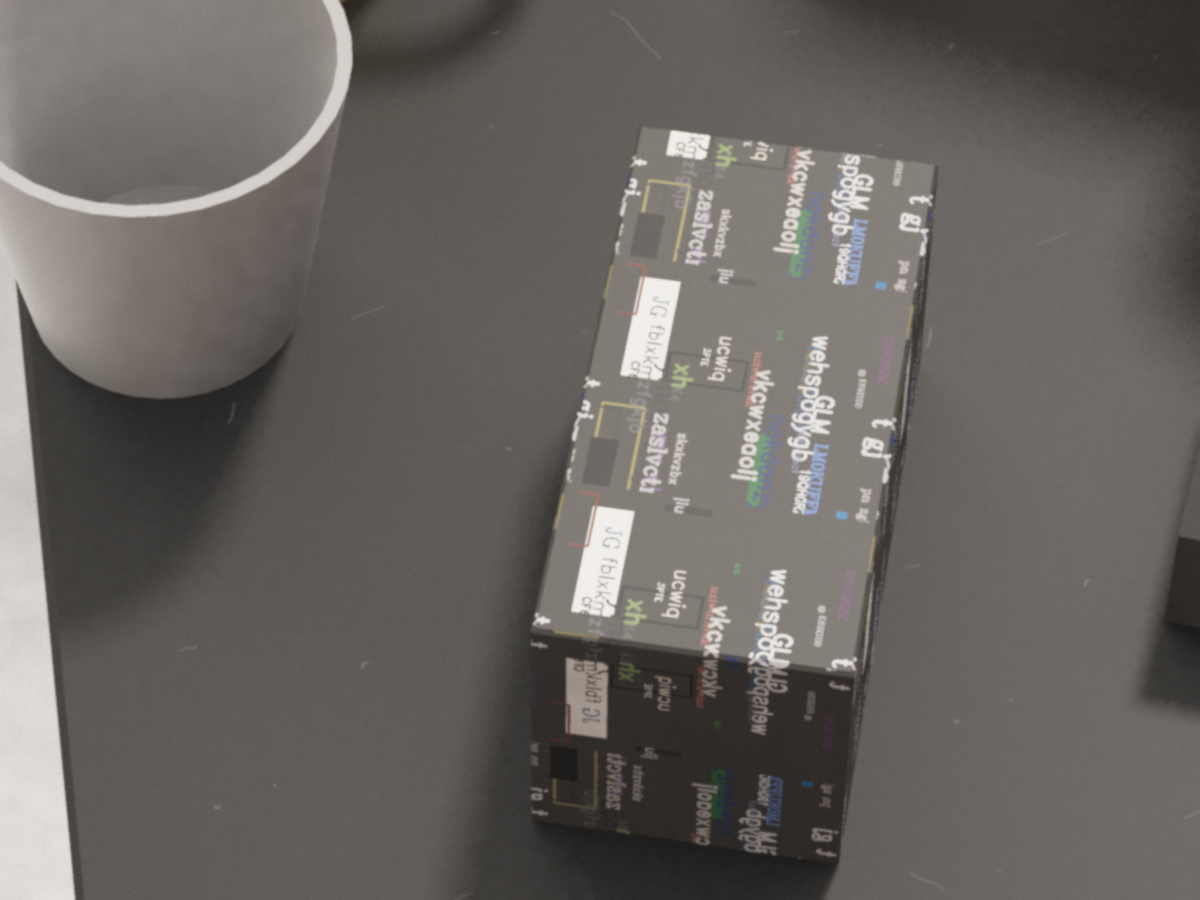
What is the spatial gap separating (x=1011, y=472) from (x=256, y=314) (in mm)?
164

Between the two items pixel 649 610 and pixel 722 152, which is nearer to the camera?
pixel 649 610

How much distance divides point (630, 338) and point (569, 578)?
0.060 meters

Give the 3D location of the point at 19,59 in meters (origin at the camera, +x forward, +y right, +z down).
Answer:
(1.064, -0.123, -0.083)

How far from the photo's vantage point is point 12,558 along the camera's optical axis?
2156 millimetres

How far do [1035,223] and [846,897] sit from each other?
0.182 metres

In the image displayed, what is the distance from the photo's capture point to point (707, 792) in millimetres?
992

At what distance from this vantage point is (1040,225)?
1.107 m

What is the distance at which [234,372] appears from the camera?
3.526ft

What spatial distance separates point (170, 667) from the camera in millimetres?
1033

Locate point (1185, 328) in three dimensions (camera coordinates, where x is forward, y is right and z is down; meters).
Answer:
(1.090, 0.127, -0.026)

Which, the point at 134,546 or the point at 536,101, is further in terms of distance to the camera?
the point at 536,101

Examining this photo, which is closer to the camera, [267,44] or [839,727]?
[839,727]

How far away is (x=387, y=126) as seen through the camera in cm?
112.3

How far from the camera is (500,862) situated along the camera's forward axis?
1.005m

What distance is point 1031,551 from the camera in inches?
41.45

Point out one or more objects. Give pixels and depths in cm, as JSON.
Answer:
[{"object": "cup", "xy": [165, 141], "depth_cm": 109.9}]

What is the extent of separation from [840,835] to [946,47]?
0.223m
